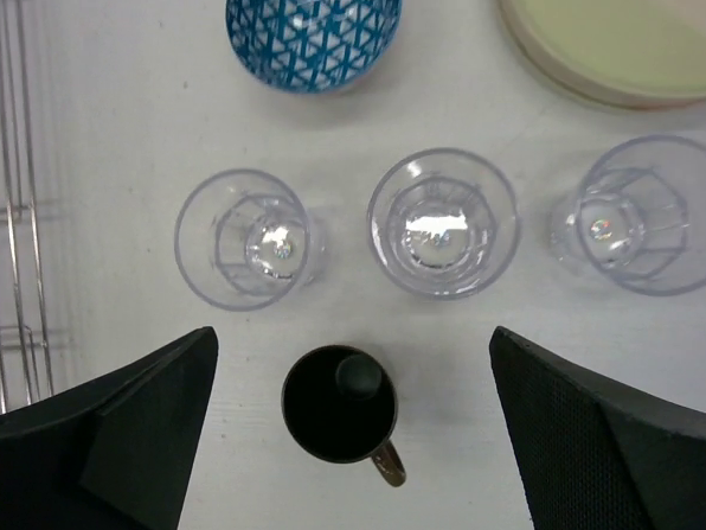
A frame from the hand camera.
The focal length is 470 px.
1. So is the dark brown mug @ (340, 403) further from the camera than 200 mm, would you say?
yes
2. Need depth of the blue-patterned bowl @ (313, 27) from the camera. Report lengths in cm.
34.8 cm
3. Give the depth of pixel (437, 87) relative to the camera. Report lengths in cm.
34.0 cm
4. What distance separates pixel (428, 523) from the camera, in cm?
33.2 cm
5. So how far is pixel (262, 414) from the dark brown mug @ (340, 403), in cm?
7.0 cm
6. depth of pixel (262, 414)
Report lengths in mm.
352 mm
